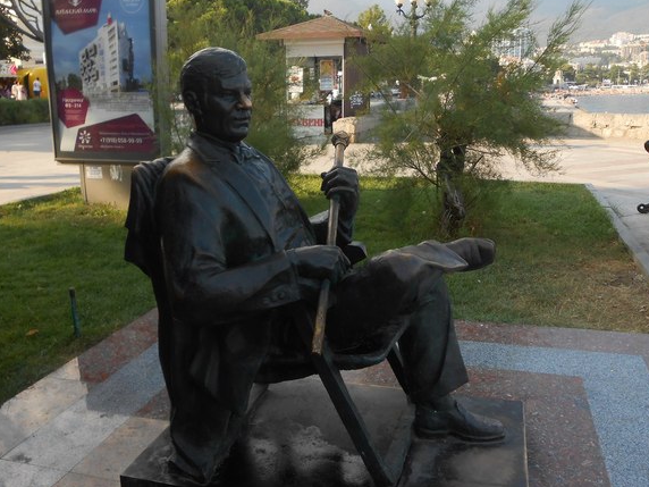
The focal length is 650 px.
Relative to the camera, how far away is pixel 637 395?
3534 millimetres

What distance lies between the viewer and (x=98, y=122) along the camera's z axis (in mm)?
8738

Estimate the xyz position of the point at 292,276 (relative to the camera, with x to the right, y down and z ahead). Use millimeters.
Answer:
(-107, 108, 2143)

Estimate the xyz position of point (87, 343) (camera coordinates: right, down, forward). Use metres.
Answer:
(-1.65, 0.70, 4.52)

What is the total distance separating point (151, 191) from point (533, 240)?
592 centimetres

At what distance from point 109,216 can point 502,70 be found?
540 centimetres

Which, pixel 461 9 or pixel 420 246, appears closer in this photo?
pixel 420 246

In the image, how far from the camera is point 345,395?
2.23m

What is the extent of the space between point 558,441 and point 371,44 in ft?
18.0

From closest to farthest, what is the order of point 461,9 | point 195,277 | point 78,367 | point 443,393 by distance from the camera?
1. point 195,277
2. point 443,393
3. point 78,367
4. point 461,9

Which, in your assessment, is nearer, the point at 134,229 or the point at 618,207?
the point at 134,229

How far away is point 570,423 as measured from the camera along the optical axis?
3208 mm

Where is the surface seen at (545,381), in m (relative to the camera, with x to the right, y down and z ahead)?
(1.26, 0.79, 3.72)

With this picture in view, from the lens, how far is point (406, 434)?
267 centimetres

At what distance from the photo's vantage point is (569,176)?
1176cm

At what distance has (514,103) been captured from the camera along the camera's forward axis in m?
6.73

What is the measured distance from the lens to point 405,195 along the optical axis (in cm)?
737

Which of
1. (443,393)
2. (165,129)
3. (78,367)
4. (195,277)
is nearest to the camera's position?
(195,277)

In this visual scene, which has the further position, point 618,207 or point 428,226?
point 618,207

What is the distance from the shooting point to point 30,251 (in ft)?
23.3

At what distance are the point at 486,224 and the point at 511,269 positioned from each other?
53.4 inches

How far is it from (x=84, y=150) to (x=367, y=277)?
7.71 m

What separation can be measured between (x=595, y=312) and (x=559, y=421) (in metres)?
2.08
